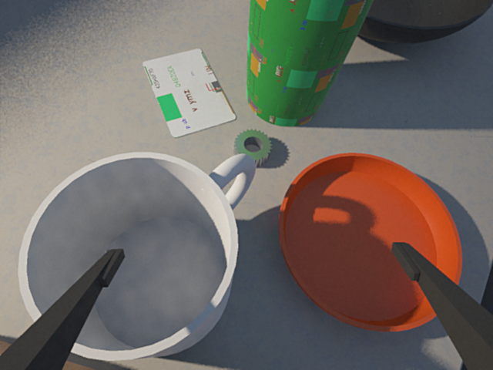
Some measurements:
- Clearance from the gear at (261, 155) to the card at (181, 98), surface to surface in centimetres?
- 1.9 cm
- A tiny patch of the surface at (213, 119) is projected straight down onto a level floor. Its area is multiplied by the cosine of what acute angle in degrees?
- 0 degrees
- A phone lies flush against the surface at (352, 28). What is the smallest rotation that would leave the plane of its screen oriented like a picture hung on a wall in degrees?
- 2 degrees
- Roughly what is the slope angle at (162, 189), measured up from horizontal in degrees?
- 90 degrees
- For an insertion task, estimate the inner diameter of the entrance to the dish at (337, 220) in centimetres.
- 11.3 cm
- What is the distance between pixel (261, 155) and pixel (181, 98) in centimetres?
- 8.8 cm
